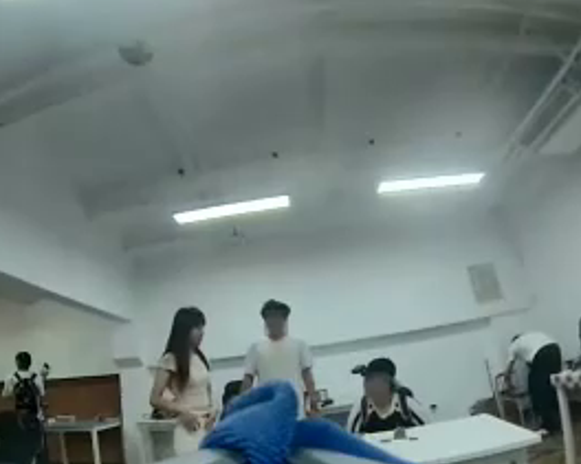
In camera coordinates, the spot at pixel (69, 196) has a depth of 3.25 m.
In this image, the spot at pixel (362, 346) is behind the spot at pixel (234, 148) by roughly 0.65 m.
The range from the camera to the spot at pixel (282, 53) is 2.35 m.
The spot at pixel (362, 346) and the spot at pixel (386, 300) are 0.69 m apart.
The spot at pixel (73, 181) is at a depth of 3.35 m.
In camera coordinates, the spot at pixel (108, 438) has a depth of 3.49 m.
